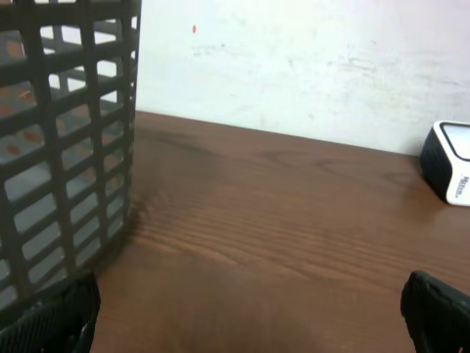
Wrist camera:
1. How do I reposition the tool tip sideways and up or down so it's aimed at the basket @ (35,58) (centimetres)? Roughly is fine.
10 centimeters left and 6 centimeters up.
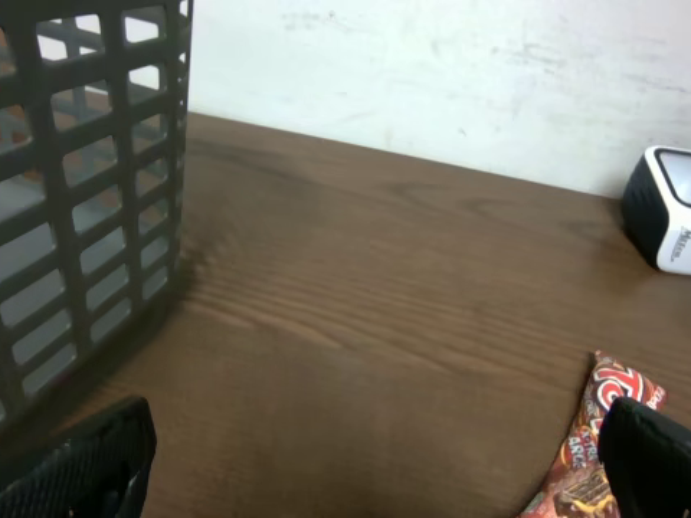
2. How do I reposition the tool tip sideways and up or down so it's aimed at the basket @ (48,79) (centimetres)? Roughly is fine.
11 centimeters left and 6 centimeters up.
